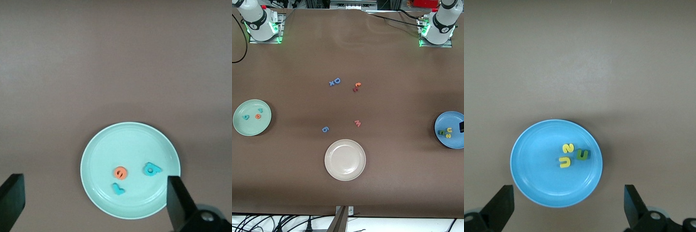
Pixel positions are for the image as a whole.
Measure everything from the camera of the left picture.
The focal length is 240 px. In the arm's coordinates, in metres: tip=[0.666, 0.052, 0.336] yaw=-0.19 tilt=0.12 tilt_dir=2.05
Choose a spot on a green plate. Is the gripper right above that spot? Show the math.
Green plate: pixel (103, 158)
Going straight down, the gripper lands at: (119, 117)
Offset right in the image ~ -0.035 m
Offset up in the image ~ -0.084 m
Image right, in the arm's axes = (cos(yaw), sin(yaw)) = (cos(-0.19), sin(-0.19)) = (0.982, -0.189)
Image up, in the arm's axes = (-sin(yaw), cos(yaw)) = (0.189, 0.982)
Move = offset right * image right + offset up * image up = -0.035 * (0.982, -0.189) + (-0.084) * (0.189, 0.982) = (-0.050, -0.076) m
Goal = tip + move = (0.666, 0.052) + (-0.050, -0.076) = (0.616, -0.024) m
Length of the move = sqrt((-0.050)**2 + (-0.076)**2) = 0.091 m
Lined up (within 0.02 m)? 0.091 >= 0.02, so no
